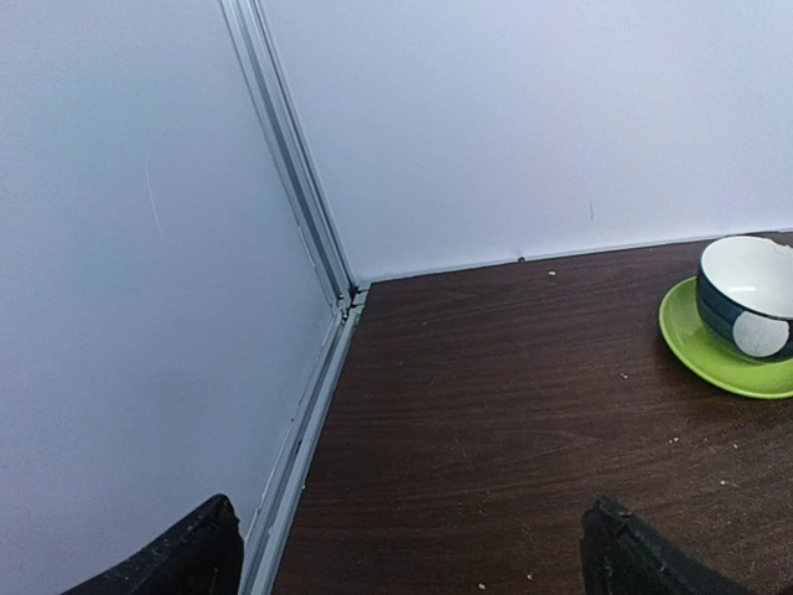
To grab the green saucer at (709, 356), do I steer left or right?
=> right
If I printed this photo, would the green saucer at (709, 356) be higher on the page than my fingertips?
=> yes
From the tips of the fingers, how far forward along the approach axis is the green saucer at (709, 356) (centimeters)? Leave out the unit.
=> 15.7
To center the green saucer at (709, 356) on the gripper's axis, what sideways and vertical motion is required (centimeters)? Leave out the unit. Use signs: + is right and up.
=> (22.3, -5.0)
